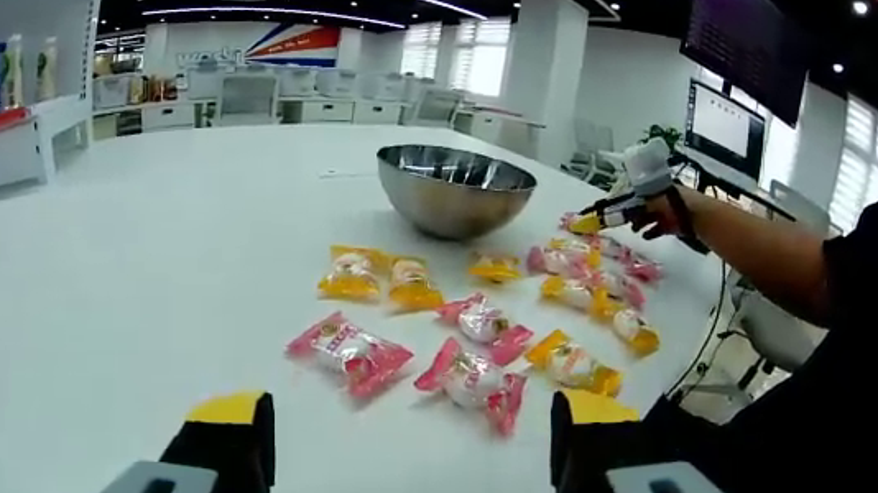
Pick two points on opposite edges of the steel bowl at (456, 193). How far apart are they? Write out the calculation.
Physical size ~ 15.7 cm
Edge pixels: (381, 181), (522, 207)
Apparent size = sqrt((522 - 381)**2 + (207 - 181)**2) = 143 px
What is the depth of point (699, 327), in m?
0.30
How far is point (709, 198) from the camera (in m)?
0.35
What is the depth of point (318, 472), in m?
0.14
